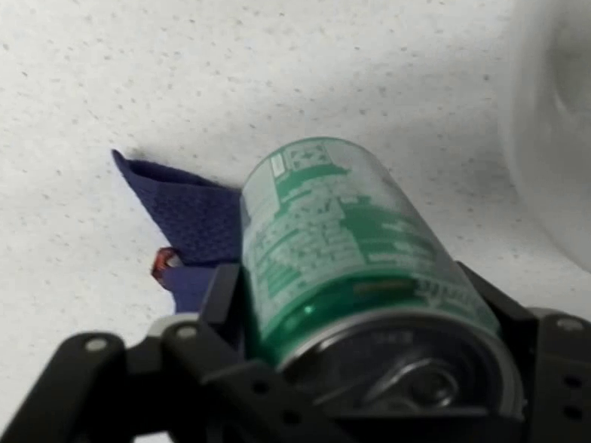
Prompt: hey which is further back, the can at 344,230 or the spot at pixel 381,91
Response: spot at pixel 381,91

Prompt: Give the 3D distance separating the spot at pixel 10,245 and the can at 344,230. In mm, please. Leave out the unit.
Response: 300

Prompt: I need to know: is the spot at pixel 402,395 over 50 millimetres from the camera?
Response: yes

Prompt: From where this photo was taken, how far away is the spot at pixel 528,228, in mm? Leave out the unit.
Response: 343

Prompt: Guess how far the spot at pixel 10,245 is from the lens. In mm, please. Leave out the unit.
Response: 356

Prompt: From where this photo was taken, how far away is the spot at pixel 320,249, in mm? Leave out the unit.
Response: 133

Prompt: Please estimate how far the spot at pixel 453,142 lies from the spot at pixel 320,249. In mm, please. Leave out the unit.
Response: 210

Prompt: Quick sanity check: the spot at pixel 453,142 more than 400 millimetres out from the camera?
Response: no

